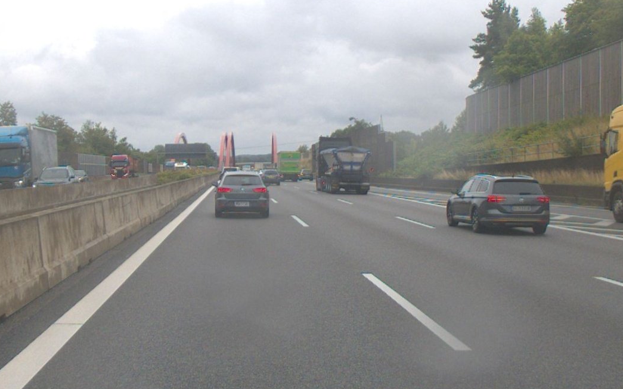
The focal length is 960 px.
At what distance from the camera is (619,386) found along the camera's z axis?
7.06 metres

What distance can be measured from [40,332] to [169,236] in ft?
41.9

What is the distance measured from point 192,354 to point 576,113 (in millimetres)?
68409

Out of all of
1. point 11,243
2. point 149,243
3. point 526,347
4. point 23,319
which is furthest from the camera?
point 149,243

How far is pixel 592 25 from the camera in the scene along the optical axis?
67150mm

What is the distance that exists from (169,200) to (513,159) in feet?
121

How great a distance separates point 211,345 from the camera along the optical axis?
820 cm

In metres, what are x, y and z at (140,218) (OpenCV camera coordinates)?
(-4.17, 0.58, 23.32)

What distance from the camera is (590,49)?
74.5m

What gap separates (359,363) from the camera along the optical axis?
7622 mm

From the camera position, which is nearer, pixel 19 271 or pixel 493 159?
pixel 19 271

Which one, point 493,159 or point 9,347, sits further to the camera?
point 493,159

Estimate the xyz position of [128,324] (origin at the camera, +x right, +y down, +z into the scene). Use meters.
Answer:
(-1.78, 1.21, 9.27)

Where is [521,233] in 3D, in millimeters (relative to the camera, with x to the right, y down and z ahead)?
(4922, 863, 23021)

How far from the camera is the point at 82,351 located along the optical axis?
775 centimetres

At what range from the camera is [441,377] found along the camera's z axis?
23.5ft

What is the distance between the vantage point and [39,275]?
11.2 metres

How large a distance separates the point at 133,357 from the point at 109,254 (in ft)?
30.8

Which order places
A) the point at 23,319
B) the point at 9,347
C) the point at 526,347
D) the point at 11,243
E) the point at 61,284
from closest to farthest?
the point at 9,347 → the point at 526,347 → the point at 23,319 → the point at 11,243 → the point at 61,284

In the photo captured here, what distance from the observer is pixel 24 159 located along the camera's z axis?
53.4m

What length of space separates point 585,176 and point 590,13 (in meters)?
26.9

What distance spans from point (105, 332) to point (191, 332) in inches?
31.4

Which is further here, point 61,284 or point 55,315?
point 61,284
